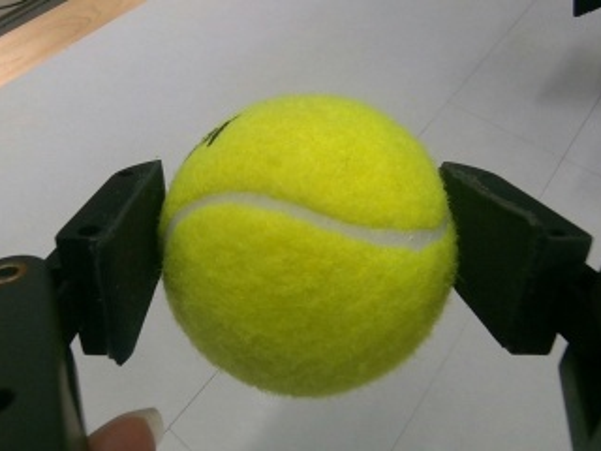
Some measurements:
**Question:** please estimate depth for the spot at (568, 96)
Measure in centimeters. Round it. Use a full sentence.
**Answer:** Along the camera's viewing axis, the spot at (568, 96) is 35 centimeters out.

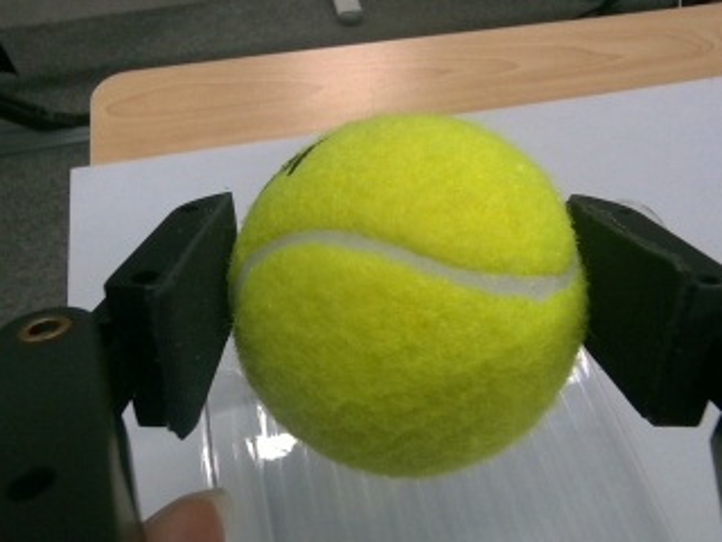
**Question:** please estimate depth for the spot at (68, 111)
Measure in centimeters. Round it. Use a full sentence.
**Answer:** Along the camera's viewing axis, the spot at (68, 111) is 117 centimeters out.

